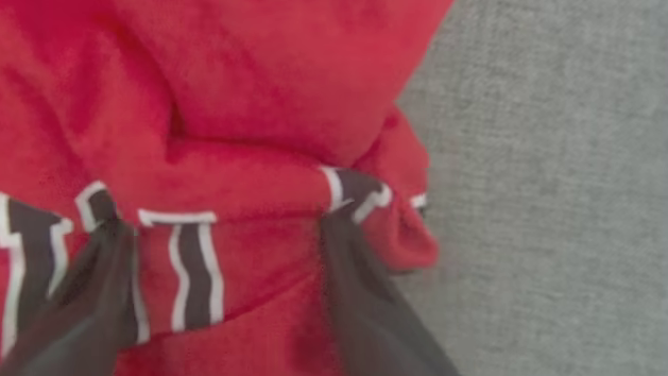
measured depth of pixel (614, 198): 4.2 inches
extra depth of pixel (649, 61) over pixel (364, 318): 1.0 inches
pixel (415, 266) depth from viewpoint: 3.9 inches
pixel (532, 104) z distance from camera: 4.0 inches
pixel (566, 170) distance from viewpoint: 4.1 inches
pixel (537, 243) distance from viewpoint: 4.1 inches
